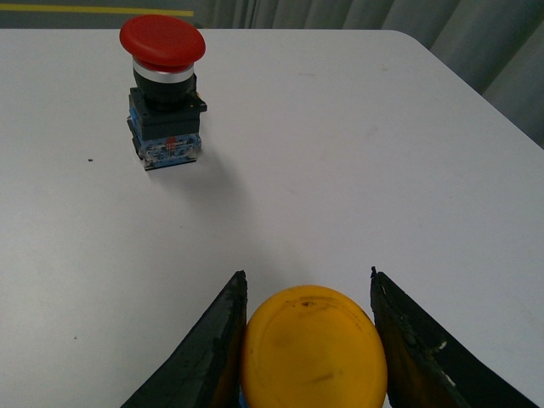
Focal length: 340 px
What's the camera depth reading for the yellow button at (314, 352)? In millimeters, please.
77 mm.
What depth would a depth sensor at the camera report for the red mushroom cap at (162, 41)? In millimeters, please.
153 mm.
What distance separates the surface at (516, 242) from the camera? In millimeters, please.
256 mm.
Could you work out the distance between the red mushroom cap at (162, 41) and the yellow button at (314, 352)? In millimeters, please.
146 mm.
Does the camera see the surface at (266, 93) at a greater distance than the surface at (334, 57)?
No.
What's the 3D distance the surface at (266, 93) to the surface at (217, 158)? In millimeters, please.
90 mm.
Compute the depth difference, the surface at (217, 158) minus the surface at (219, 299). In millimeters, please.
140 mm.
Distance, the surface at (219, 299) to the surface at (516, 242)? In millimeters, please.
264 mm.
